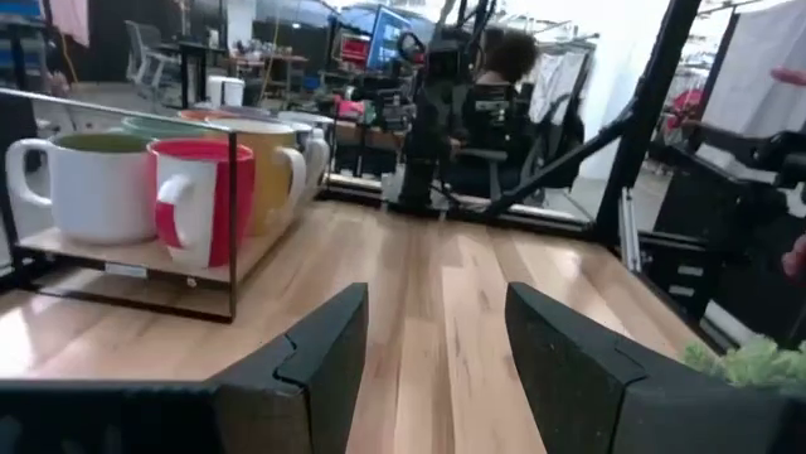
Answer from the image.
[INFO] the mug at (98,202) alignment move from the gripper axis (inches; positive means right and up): (-11.3, -1.8)
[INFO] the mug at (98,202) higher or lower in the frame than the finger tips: higher
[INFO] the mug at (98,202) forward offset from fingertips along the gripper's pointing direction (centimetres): 25.1
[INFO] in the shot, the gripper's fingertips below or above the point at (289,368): above
